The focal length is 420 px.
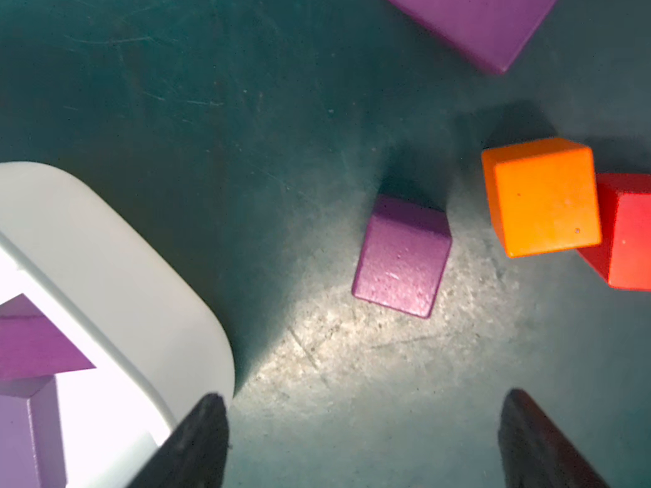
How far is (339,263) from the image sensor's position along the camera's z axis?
0.588 feet

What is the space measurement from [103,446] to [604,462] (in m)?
0.231

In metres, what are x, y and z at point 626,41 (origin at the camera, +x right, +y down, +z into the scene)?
(0.106, -0.066, 0.134)

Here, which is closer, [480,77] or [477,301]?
[480,77]

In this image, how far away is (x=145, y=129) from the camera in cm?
17.9

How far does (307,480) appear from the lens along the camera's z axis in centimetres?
21.3

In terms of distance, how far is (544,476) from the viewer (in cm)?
8.3

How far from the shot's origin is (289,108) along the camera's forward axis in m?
0.164

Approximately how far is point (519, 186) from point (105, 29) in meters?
0.170

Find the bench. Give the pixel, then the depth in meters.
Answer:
(208, 88), 0.168 meters

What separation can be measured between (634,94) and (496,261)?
0.075 m

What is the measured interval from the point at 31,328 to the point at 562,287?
0.688ft

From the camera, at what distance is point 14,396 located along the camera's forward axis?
211 mm

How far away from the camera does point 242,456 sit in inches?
8.53

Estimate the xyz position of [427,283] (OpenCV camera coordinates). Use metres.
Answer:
(0.035, 0.012, 0.144)

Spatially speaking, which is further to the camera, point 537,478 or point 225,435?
point 225,435

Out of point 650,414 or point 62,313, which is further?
point 650,414

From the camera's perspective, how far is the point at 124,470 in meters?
0.231
